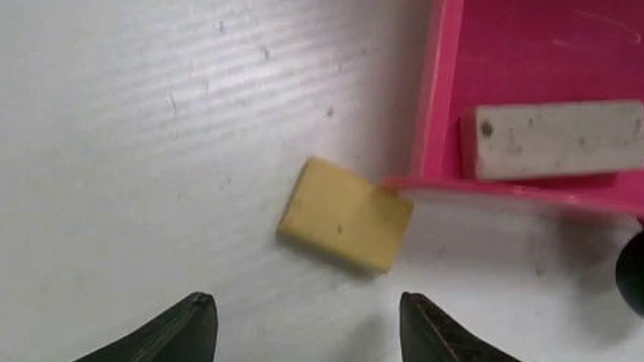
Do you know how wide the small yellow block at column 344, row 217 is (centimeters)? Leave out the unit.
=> 2.3
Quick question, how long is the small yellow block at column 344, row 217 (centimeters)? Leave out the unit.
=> 3.3
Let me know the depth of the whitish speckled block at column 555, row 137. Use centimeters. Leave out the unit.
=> 15.4
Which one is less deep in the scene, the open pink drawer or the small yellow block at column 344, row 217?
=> small yellow block
